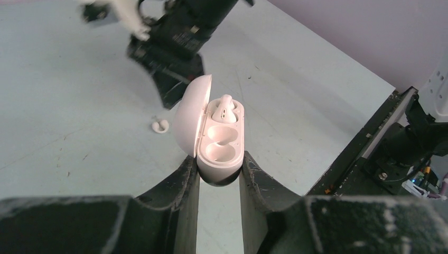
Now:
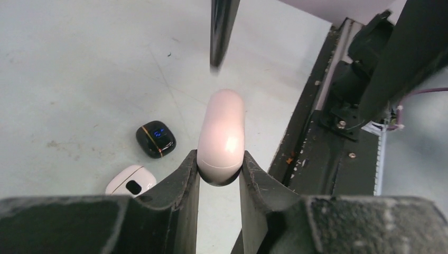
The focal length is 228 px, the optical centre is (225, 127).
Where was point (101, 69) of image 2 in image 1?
hidden
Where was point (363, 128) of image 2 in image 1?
[403, 187]
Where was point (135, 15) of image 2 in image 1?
[230, 41]
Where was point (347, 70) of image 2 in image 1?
[400, 131]
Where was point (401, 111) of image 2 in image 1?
[447, 184]
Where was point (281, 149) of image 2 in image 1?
[323, 180]
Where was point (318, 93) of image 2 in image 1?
[367, 144]
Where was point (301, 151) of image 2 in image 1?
[341, 186]
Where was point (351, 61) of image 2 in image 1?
[406, 124]
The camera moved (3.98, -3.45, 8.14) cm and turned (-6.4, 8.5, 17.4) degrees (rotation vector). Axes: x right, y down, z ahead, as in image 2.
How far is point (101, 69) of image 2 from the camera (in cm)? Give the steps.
In image 1: hidden, so can't triangulate
Estimated depth: about 38.0 cm
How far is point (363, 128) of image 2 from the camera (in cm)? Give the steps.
In image 1: (403, 187)
Lens distortion: small
Without the rotation = (403, 187) rotated by (6.4, -8.5, -17.4) degrees = (358, 111)
Parallax in y = 111 - 128 = -17 px
Pixels from centre = 111 - 127 = -16 px
Depth = (focal length * move down - pixels from centre * move ahead) / parallax = (228 * (-3.45) - (-16) * 8.14) / (-17) = (-786.6 - (-130.24)) / (-17) = -656.36 / (-17) = 38.6 cm
